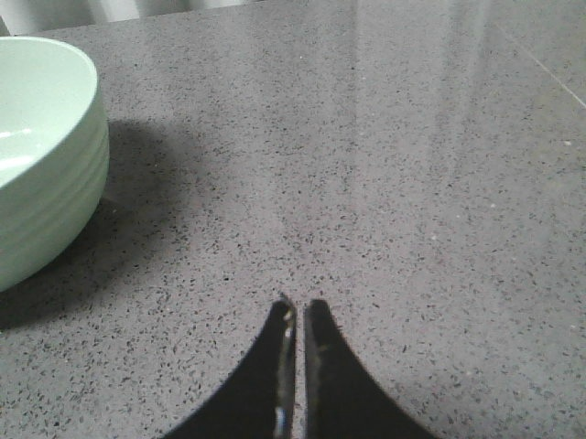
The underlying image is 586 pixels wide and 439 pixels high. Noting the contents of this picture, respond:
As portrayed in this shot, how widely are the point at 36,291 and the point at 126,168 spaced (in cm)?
11.7

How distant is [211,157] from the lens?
35.7 cm

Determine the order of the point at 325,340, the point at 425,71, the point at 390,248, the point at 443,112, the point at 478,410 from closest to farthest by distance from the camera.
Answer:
1. the point at 325,340
2. the point at 478,410
3. the point at 390,248
4. the point at 443,112
5. the point at 425,71

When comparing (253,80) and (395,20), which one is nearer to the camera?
(253,80)

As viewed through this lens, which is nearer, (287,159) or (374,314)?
(374,314)

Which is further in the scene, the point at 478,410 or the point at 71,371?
the point at 71,371

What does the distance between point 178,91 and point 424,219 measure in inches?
10.72

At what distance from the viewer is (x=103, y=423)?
8.48 inches

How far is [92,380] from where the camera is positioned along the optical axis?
0.23 m

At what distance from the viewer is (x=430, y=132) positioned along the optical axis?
0.36m

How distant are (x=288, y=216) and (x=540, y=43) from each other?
33.1 centimetres

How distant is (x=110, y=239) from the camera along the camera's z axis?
0.30 m

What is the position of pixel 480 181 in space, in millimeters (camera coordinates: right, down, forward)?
(129, -20, 315)

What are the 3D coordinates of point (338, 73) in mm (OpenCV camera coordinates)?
(40, -132, 436)

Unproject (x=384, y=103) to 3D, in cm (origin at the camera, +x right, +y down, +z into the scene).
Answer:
(7.7, -9.3, 39.4)

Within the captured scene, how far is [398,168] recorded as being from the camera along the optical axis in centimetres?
33.2

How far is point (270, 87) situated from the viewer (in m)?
0.43

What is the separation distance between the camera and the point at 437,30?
0.48m

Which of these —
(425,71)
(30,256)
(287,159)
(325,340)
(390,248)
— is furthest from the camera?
(425,71)

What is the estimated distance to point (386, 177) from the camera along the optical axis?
325 millimetres

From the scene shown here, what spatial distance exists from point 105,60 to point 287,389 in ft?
1.63

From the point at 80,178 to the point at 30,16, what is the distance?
1.495 ft

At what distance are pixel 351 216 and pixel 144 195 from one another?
153 mm
